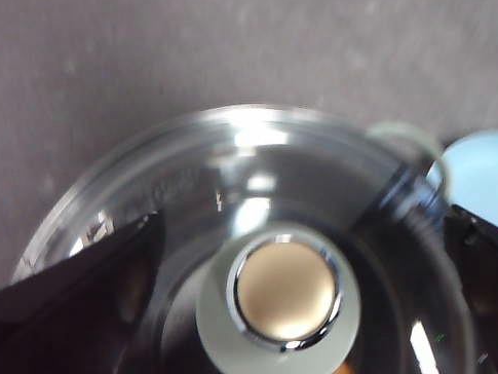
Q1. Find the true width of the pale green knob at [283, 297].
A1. 0.038 meters

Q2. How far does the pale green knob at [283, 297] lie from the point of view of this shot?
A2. 0.185 meters

